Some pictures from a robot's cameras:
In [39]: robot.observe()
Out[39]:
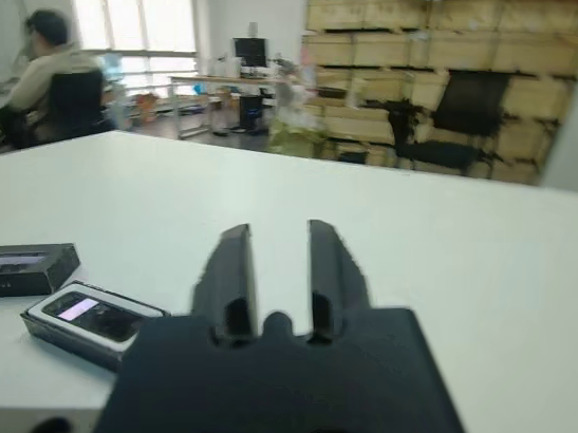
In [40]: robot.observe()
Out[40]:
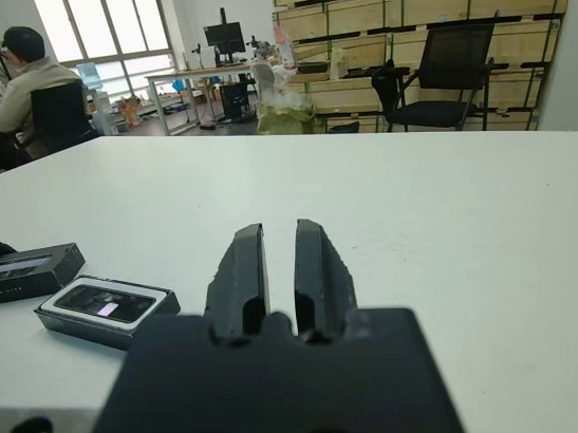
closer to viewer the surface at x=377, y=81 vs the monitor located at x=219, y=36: The surface at x=377, y=81
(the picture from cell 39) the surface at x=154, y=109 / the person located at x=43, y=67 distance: 2.57 m
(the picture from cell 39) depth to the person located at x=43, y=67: 1.76 m
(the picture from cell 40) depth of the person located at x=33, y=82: 1.78 m
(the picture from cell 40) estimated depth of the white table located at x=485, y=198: 0.39 m
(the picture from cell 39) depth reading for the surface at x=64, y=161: 0.72 m
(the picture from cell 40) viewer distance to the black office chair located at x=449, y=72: 2.16 m
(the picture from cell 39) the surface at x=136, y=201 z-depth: 0.50 m
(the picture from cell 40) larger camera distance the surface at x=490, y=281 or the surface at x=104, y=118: The surface at x=104, y=118
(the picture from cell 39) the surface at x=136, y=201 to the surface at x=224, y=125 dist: 3.95 m
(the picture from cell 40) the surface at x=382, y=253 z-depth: 0.31 m
